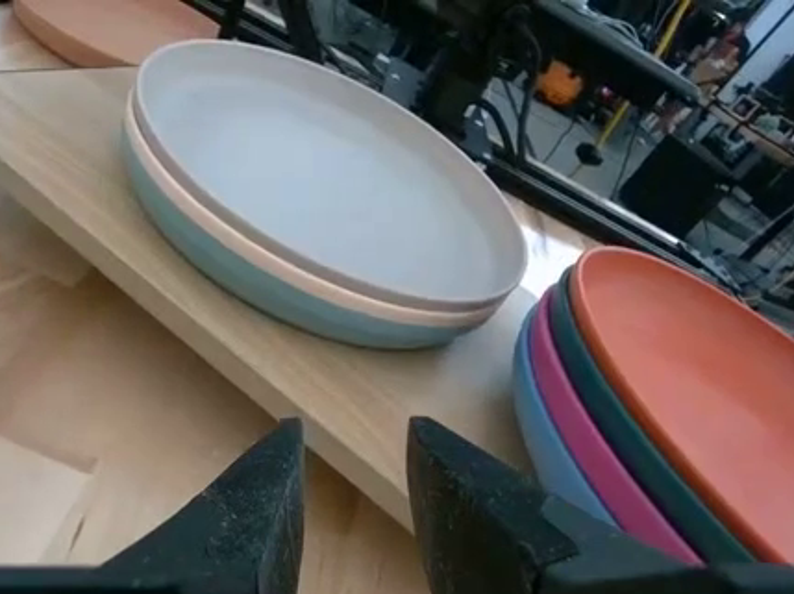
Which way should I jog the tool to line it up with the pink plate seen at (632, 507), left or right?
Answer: Right
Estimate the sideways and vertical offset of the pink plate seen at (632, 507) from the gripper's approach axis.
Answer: 75 millimeters right / 43 millimeters down
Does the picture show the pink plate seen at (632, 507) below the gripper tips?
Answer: Yes
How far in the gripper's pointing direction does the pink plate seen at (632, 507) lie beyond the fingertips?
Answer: 37 millimeters
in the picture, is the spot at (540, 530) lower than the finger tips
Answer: Yes
